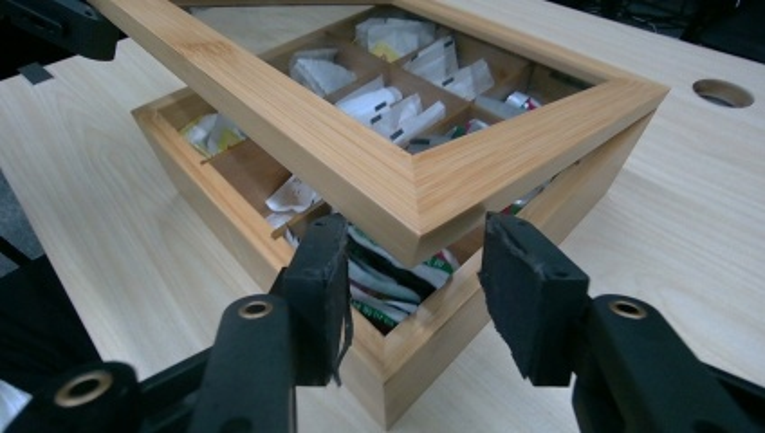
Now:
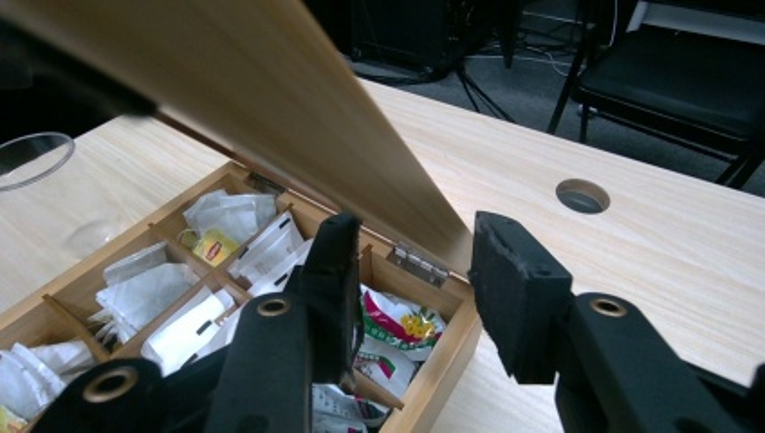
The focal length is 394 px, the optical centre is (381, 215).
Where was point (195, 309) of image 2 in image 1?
[371, 93]
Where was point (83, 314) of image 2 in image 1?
hidden
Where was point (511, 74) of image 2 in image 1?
hidden
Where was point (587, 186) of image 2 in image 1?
[726, 88]
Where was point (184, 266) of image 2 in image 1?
[352, 71]
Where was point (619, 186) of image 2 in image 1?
[762, 89]
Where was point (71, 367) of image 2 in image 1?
hidden
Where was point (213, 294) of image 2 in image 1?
[385, 88]
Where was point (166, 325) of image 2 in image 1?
[350, 97]
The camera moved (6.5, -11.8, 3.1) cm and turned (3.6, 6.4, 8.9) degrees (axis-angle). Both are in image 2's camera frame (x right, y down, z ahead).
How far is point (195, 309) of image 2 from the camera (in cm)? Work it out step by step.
Match in image 1: (371, 93)
Lens distortion: small
Without the rotation = (371, 93) rotated by (-3.6, -6.4, -8.9) degrees = (311, 125)
Parallax in y = 125 − 309 = -184 px
Pixels from centre = 125 − 215 = -90 px
Depth = (focal length × move down − pixels from centre × move ahead) ÷ parallax = (394 × (-11.8) − (-90) × 3.1) ÷ (-184) = (-4649.2 − (-279)) ÷ (-184) = -4370.2 ÷ (-184) = 23.8 cm
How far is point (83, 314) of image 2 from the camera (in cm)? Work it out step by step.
Match in image 1: hidden, so can't triangulate
Depth by eye ≈ 25.1 cm
